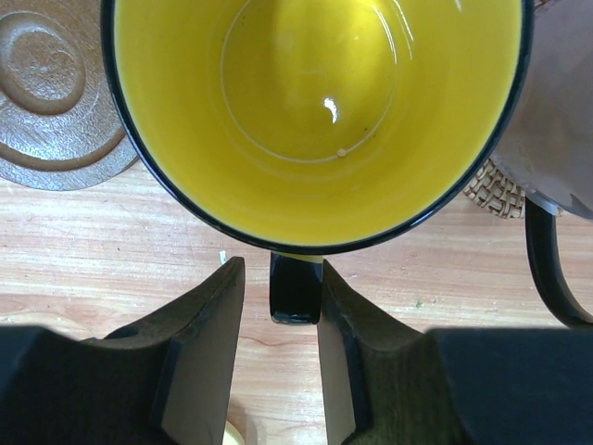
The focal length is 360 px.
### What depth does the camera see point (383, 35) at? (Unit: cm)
About 14 cm.

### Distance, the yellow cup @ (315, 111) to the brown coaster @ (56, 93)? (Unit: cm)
About 11 cm.

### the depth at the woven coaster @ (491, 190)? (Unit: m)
About 0.17 m.

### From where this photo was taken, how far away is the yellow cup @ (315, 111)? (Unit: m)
About 0.16 m.

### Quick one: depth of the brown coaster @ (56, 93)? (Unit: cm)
About 16 cm.

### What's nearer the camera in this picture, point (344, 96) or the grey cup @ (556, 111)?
The grey cup @ (556, 111).

